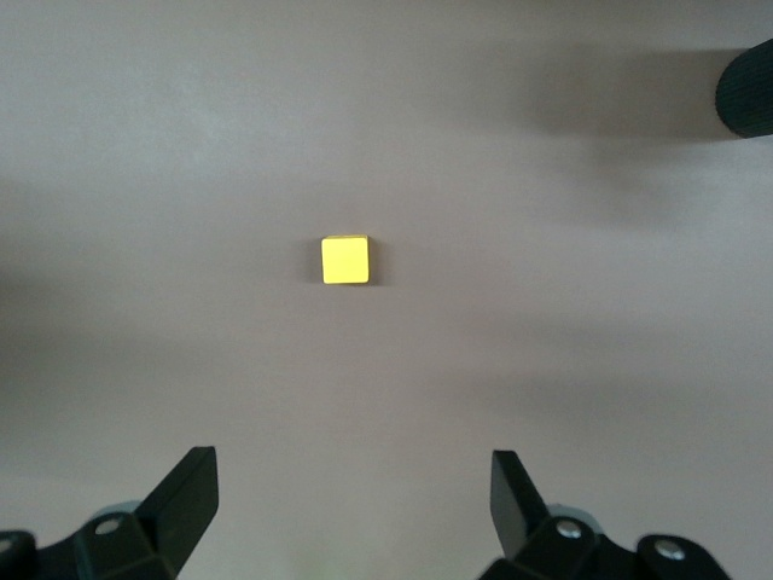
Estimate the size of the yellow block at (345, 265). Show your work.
Real span ≈ 5.3 cm
Edges: (344, 235), (346, 283)
Apparent span = sqrt((346 - 344)^2 + (283 - 235)^2) = 48 px
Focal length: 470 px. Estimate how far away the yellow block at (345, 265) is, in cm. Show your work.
Distance = focal length * real span / apparent span = 470 * 5.3 / 48 = 51.9 cm
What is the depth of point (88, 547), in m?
0.099
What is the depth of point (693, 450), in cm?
59.9
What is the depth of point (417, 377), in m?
0.589
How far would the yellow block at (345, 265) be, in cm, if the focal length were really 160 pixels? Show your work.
Distance = focal length * real span / apparent span = 160 * 5.3 / 48 = 17.7 cm
